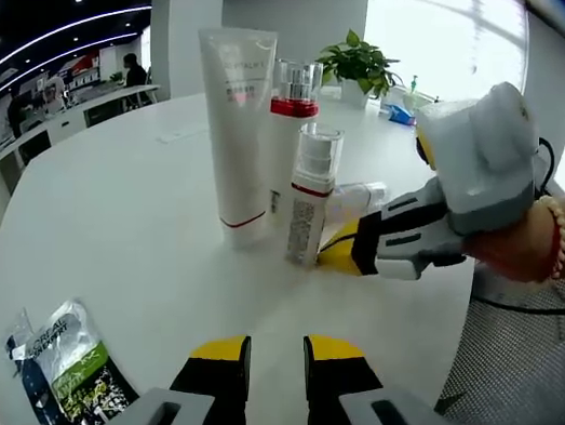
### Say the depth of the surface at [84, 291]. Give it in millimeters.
Approximately 148 millimeters.

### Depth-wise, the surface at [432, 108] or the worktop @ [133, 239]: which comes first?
the surface at [432, 108]

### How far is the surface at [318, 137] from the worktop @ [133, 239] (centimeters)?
Best guess: 21.1 centimeters.

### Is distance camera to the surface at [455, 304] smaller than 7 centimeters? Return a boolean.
False

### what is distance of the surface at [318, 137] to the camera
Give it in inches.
Somewhere near 5.6 inches.

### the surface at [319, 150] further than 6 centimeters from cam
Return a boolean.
True

